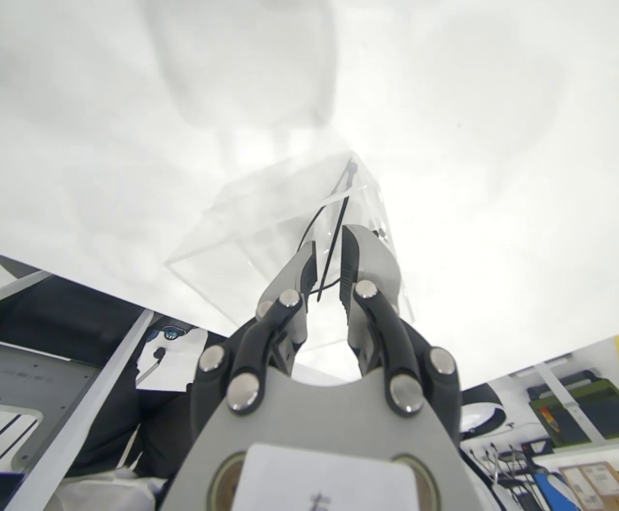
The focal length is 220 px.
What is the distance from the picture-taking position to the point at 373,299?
8.2 centimetres

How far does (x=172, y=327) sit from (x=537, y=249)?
0.888 m

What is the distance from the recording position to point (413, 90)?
9.6 centimetres

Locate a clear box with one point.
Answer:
[218, 251]

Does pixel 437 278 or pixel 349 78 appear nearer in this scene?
pixel 349 78

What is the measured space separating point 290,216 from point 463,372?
0.303 meters

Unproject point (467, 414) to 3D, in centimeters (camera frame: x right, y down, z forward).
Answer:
(100.6, 126.8, 155.8)

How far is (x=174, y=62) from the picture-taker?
0.286 feet

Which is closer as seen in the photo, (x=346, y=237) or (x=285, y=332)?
(x=285, y=332)

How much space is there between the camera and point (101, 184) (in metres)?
0.115

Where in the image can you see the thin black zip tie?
(341, 216)

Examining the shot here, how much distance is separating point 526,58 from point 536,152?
4.7cm

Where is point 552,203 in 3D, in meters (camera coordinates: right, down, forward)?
(0.139, -0.022, 0.133)

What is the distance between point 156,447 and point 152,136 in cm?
105.4

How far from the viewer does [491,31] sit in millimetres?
85

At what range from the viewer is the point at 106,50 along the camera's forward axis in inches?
3.30

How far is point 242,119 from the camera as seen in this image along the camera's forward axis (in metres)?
0.100

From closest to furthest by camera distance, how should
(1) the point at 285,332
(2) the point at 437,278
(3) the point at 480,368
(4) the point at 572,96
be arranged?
1. (1) the point at 285,332
2. (4) the point at 572,96
3. (2) the point at 437,278
4. (3) the point at 480,368

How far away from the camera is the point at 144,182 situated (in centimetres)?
11.6
